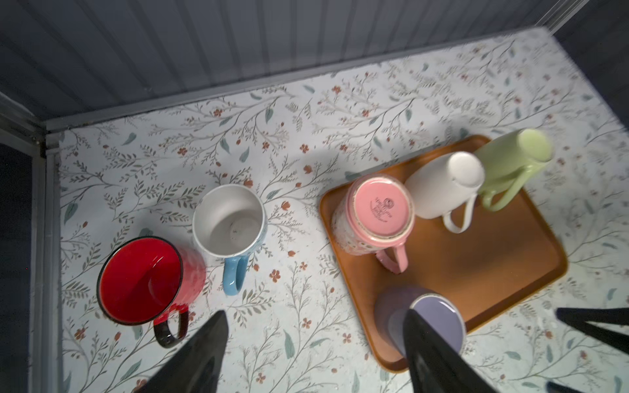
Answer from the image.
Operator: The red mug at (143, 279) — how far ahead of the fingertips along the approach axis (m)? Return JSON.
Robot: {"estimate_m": 0.159}
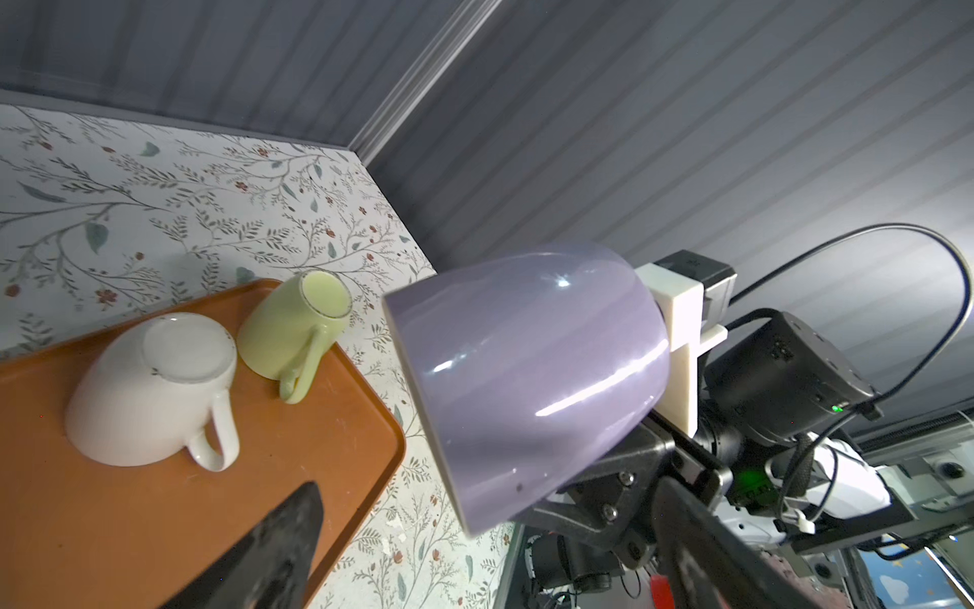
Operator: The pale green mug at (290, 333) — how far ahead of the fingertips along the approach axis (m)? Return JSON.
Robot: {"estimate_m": 0.218}
